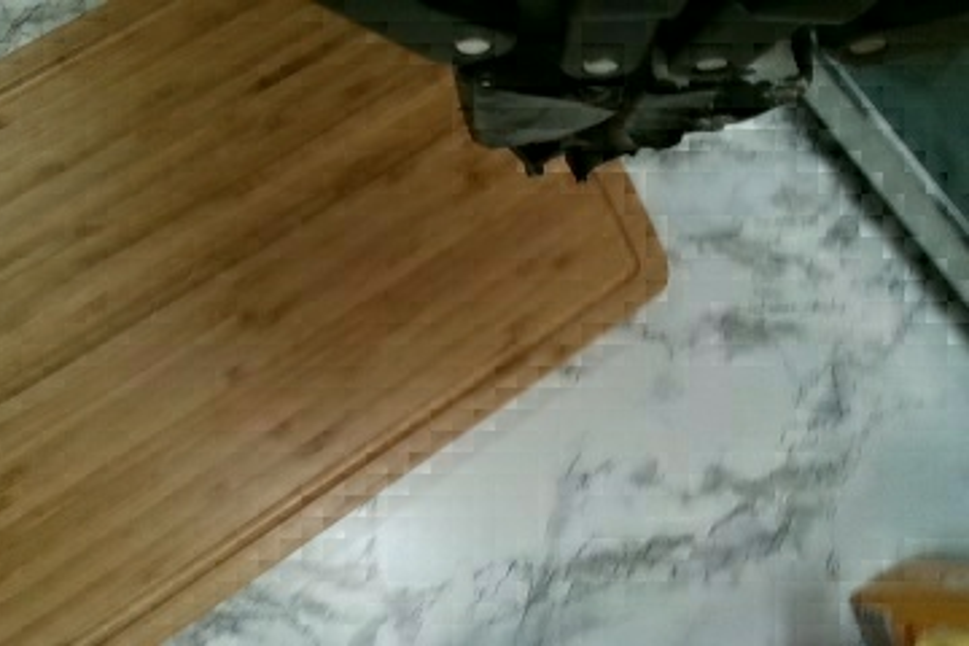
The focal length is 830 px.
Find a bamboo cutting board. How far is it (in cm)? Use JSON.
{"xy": [203, 281], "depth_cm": 42.2}
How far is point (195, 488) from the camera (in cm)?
40.2
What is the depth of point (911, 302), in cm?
47.6
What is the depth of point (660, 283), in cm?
44.8
